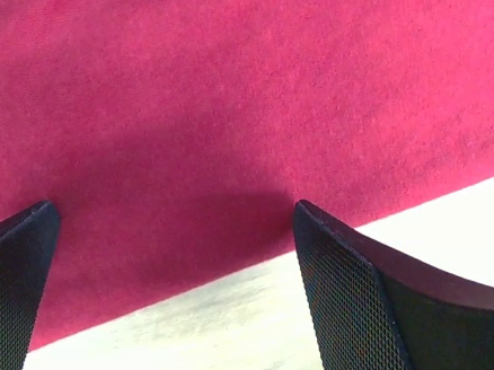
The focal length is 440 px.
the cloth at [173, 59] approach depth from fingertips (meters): 0.030
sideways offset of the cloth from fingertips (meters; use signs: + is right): +0.001
